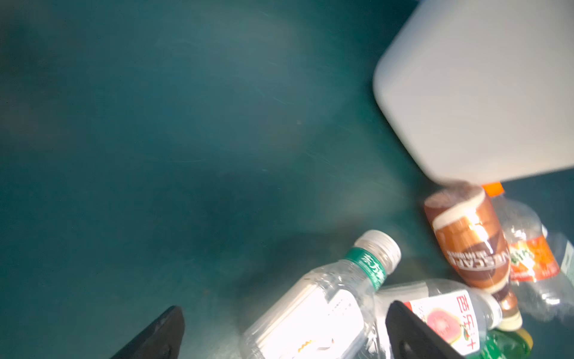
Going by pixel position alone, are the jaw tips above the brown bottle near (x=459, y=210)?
no
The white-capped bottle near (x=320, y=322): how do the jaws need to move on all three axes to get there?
0.027 meters to the right, 0.057 meters down, 0.028 meters forward
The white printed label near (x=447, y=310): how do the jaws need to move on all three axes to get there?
0.156 meters to the right, 0.092 meters down, 0.058 meters forward
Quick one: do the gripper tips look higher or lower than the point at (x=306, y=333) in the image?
higher
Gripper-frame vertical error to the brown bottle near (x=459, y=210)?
0.025 meters down
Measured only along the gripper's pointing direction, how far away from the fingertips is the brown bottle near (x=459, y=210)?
0.118 meters
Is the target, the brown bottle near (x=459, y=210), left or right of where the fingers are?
right
